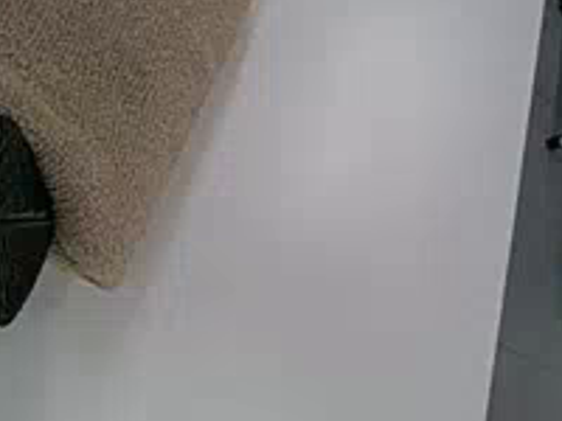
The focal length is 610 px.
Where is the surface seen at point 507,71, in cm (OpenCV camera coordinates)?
(15.0, -9.2, 41.2)

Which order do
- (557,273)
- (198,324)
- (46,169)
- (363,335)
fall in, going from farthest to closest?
(557,273) → (363,335) → (198,324) → (46,169)

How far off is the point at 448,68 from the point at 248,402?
23.4 centimetres

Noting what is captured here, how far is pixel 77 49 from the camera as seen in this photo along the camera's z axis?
0.23 meters

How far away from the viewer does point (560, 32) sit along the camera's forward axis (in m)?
2.04

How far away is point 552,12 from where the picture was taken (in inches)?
79.97

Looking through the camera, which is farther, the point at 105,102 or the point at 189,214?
the point at 189,214

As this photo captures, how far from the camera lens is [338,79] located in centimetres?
32.5

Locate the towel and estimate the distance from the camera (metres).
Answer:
[60, 37], 0.225 metres

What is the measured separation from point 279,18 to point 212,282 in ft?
0.46

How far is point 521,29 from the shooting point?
42.7 cm

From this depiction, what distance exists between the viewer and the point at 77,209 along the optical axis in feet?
0.71

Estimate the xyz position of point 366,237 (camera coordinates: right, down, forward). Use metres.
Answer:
(0.044, 0.014, 0.319)

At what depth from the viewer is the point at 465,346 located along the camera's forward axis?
13.73 inches

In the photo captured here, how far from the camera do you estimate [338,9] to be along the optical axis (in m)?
0.33

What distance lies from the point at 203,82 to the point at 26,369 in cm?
13.3

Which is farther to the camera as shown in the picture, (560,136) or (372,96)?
(560,136)

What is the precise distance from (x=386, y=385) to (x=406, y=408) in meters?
0.02
